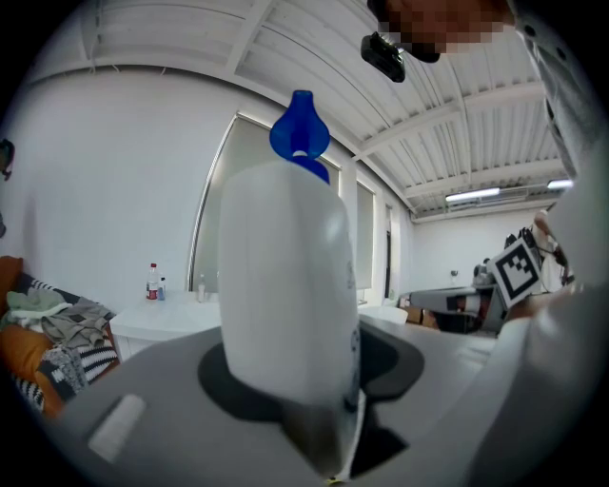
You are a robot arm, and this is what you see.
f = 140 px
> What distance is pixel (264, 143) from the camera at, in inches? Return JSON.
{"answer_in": 51.8}
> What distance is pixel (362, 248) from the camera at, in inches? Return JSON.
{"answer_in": 86.3}
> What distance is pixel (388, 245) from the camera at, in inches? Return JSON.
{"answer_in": 115.6}
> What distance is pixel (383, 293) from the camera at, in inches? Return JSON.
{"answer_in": 85.3}
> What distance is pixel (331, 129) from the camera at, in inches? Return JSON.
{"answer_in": 57.6}
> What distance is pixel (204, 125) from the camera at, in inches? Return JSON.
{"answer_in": 32.0}
